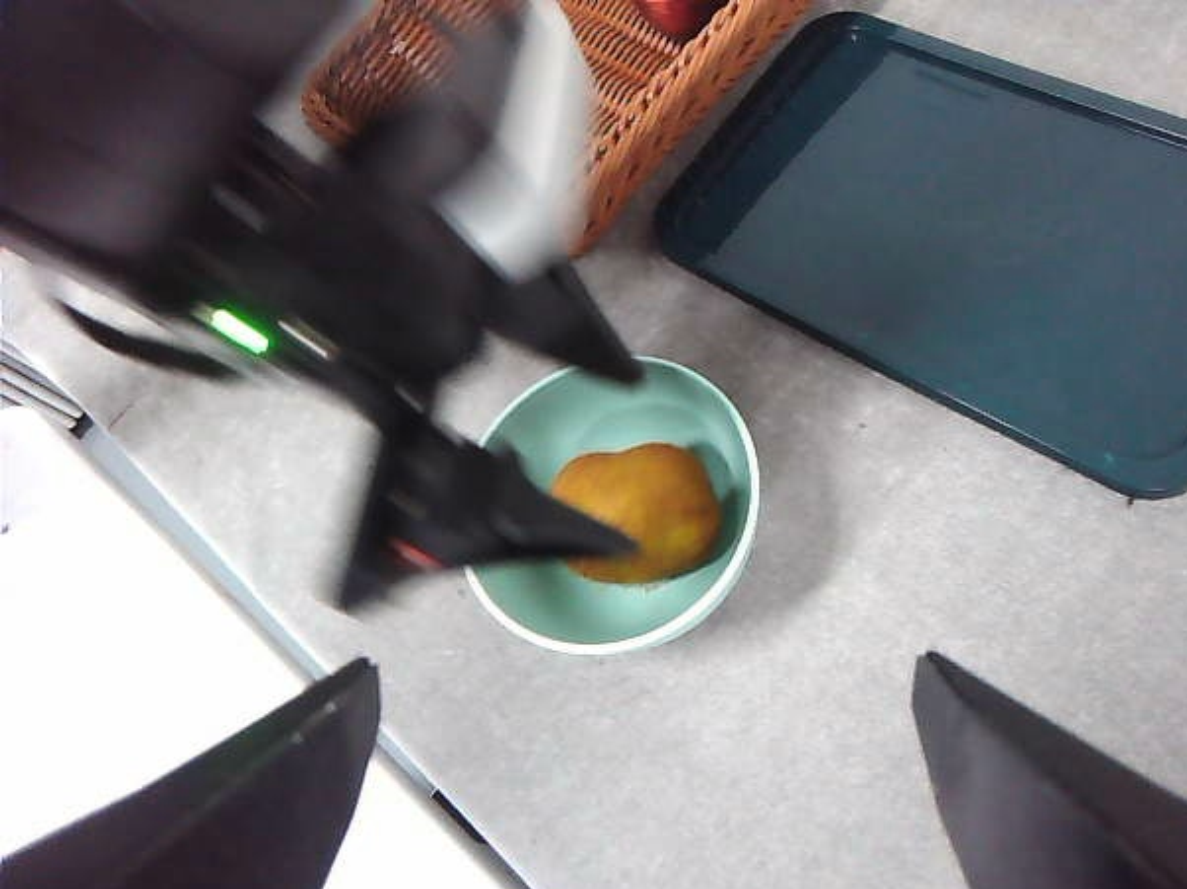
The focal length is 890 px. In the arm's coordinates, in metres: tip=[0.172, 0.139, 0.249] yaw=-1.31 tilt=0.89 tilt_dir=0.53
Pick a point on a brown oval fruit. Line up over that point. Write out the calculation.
Brown oval fruit: pixel (635, 511)
Going straight down, the gripper lands at: (841, 837)
Error right in the picture ~ -0.061 m
Error up in the picture ~ 0.109 m
Picture right, in the arm's axes = (cos(yaw), sin(yaw)) = (cos(-1.31), sin(-1.31)) = (0.258, -0.966)
Picture up, in the arm's axes = (-sin(yaw), cos(yaw)) = (0.966, 0.258)
Move = error right * picture right + error up * picture up = -0.061 * (0.258, -0.966) + 0.109 * (0.966, 0.258) = (0.090, 0.087) m
Goal = tip + move = (0.172, 0.139) + (0.090, 0.087) = (0.262, 0.226) m
Length of the move = sqrt(0.090**2 + 0.087**2) = 0.125 m
Lined up already (within 0.02 m)? 0.125 >= 0.02, so no
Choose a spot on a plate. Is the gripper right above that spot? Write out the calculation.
Plate: pixel (988, 237)
Going straight down, the gripper lands at: (841, 837)
Error right in the picture ~ 0.085 m
Error up in the picture ~ 0.242 m
Picture right, in the arm's axes = (cos(yaw), sin(yaw)) = (cos(-1.31), sin(-1.31)) = (0.258, -0.966)
Picture up, in the arm's axes = (-sin(yaw), cos(yaw)) = (0.966, 0.258)
Move = error right * picture right + error up * picture up = 0.085 * (0.258, -0.966) + 0.242 * (0.966, 0.258) = (0.256, -0.020) m
Goal = tip + move = (0.172, 0.139) + (0.256, -0.020) = (0.428, 0.119) m
Length of the move = sqrt(0.256**2 + (-0.020)**2) = 0.257 m
Lined up (within 0.02 m)? 0.257 >= 0.02, so no
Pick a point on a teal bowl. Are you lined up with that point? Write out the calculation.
Teal bowl: pixel (517, 604)
Going straight down, the gripper lands at: (841, 837)
Error right in the picture ~ -0.111 m
Error up in the picture ~ 0.080 m
Picture right, in the arm's axes = (cos(yaw), sin(yaw)) = (cos(-1.31), sin(-1.31)) = (0.258, -0.966)
Picture up, in the arm's axes = (-sin(yaw), cos(yaw)) = (0.966, 0.258)
Move = error right * picture right + error up * picture up = -0.111 * (0.258, -0.966) + 0.080 * (0.966, 0.258) = (0.049, 0.128) m
Goal = tip + move = (0.172, 0.139) + (0.049, 0.128) = (0.221, 0.267) m
Length of the move = sqrt(0.049**2 + 0.128**2) = 0.137 m
Lined up (within 0.02 m)? 0.137 >= 0.02, so no
